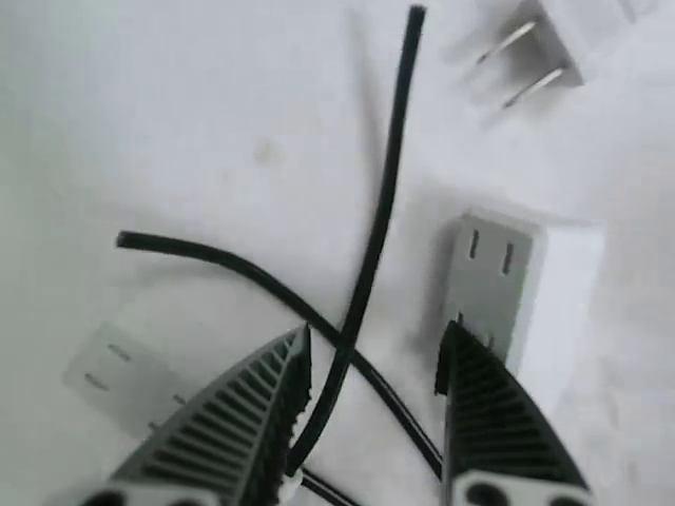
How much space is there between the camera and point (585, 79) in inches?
4.83

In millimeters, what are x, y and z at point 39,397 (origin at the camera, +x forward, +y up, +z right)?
(159, -48, -100)

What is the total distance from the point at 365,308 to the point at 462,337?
0.034 m

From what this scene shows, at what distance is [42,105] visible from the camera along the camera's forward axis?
0.136m

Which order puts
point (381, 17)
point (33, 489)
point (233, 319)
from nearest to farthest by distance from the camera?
point (381, 17) < point (233, 319) < point (33, 489)

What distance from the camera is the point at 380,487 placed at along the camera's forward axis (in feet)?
0.515

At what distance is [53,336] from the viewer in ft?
0.511

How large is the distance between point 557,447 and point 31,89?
0.517ft

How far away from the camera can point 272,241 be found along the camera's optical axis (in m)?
0.141

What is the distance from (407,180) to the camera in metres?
0.135

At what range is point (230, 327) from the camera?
0.488 ft

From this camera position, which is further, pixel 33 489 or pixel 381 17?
pixel 33 489

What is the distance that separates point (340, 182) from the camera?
0.135 meters

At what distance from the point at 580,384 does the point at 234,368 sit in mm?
104

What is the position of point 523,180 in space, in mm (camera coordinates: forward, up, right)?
(131, 20, 51)

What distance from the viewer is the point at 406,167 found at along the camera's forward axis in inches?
5.26

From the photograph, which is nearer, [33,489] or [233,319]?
[233,319]

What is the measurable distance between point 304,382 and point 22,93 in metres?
0.114

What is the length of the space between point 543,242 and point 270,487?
0.265ft

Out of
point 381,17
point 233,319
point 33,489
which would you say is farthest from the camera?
point 33,489

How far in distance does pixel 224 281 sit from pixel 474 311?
74 mm

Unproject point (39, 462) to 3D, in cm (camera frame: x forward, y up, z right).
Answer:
(16.6, -7.3, -10.5)

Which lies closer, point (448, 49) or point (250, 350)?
point (448, 49)
